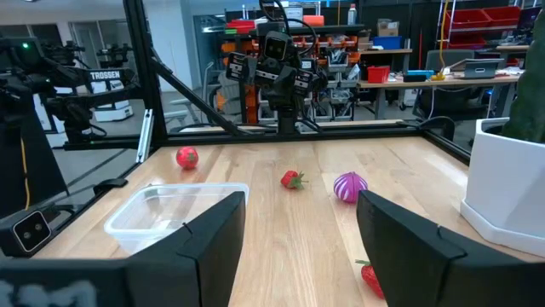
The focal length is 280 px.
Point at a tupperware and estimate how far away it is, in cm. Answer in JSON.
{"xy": [170, 212], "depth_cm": 43.9}
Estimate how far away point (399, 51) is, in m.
4.110
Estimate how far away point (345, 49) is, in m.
2.380
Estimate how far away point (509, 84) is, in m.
2.738
